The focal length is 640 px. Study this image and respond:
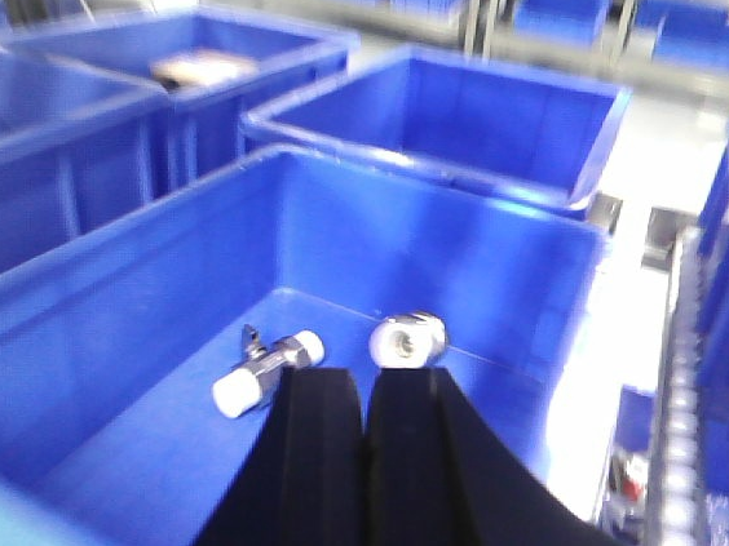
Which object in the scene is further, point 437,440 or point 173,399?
point 173,399

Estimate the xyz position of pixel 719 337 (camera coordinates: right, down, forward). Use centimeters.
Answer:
(31.3, 5.7, 57.2)

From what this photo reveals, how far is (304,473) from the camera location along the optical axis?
3.36 inches

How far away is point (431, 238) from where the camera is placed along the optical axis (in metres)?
0.582

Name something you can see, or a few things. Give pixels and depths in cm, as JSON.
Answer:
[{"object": "blue box", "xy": [145, 340], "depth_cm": 49.8}, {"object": "valve", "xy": [268, 372], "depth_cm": 52.4}]

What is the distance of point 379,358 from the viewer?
581 mm

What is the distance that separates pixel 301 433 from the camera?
0.094 m

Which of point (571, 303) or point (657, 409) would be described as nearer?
point (571, 303)

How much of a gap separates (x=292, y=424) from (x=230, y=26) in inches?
42.56

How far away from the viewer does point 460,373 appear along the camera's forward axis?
0.586 meters

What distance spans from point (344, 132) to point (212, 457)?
500 mm

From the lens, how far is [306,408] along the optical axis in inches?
3.92

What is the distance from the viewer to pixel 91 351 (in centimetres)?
44.8

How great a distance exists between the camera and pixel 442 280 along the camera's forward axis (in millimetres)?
595

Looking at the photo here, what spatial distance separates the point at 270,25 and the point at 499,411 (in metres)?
0.764

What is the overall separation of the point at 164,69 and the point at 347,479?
41.04 inches

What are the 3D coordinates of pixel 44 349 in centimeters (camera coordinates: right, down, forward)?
(-20.3, 4.8, 41.0)

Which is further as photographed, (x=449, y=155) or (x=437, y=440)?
(x=449, y=155)
